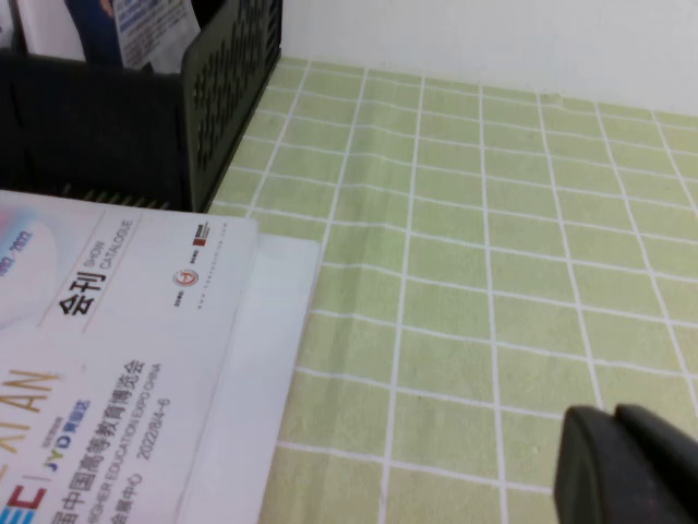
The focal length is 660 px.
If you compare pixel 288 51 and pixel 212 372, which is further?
pixel 288 51

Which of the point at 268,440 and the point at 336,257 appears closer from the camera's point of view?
the point at 268,440

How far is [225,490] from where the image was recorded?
0.248 meters

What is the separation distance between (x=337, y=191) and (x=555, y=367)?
17.2 cm

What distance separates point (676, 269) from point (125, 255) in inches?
12.59

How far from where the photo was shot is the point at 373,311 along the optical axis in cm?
34.5

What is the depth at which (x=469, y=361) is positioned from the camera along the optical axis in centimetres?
32.8

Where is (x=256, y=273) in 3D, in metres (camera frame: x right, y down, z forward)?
(-0.042, 0.002, 0.331)

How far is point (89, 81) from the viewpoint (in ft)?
1.017

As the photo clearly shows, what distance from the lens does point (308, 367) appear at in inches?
12.26

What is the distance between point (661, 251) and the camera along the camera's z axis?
0.417 m

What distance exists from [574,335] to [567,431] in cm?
25.6

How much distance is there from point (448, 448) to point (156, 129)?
20.4cm

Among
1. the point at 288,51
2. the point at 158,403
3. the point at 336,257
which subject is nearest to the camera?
the point at 158,403

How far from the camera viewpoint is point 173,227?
1.100 ft

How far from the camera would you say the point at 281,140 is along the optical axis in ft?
1.503

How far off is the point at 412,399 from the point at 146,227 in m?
0.156

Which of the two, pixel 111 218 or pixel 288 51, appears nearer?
pixel 111 218

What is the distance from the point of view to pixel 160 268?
0.316 meters

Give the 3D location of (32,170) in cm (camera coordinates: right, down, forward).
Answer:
(-16.4, -5.3, 35.3)

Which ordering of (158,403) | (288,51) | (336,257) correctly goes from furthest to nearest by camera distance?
1. (288,51)
2. (336,257)
3. (158,403)

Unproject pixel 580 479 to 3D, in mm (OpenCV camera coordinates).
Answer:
(37, 32, 101)

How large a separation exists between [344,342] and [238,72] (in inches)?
7.57
